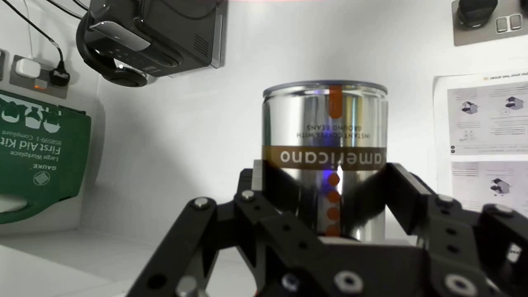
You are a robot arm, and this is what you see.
### Say which is more distant from the camera: the silver coffee tin at (325, 116) or the surface at (240, 98). Reply in plain English.
The surface at (240, 98) is further.

### Which one is farther, camera-wise: the surface at (231, 219) or the surface at (84, 34)? Reply in plain English.
It would be the surface at (84, 34).

### Need depth of the surface at (398, 154) from the camera. Reply in plain English.
I'd say 0.504 metres.

### camera distance: the surface at (358, 100) less than the surface at (115, 276)? Answer yes or no.
Yes

### Please report the distance between the lens and the surface at (167, 46). Reply in plain English.
0.552 metres, roughly.

### How far is the surface at (115, 276) away from the silver coffee tin at (325, 116)? Reply in plain English.
It comes to 0.420 metres.

### Measure the surface at (358, 100) to the surface at (240, 98), straight line. Reply in plain English.
About 0.573 metres, straight-line.

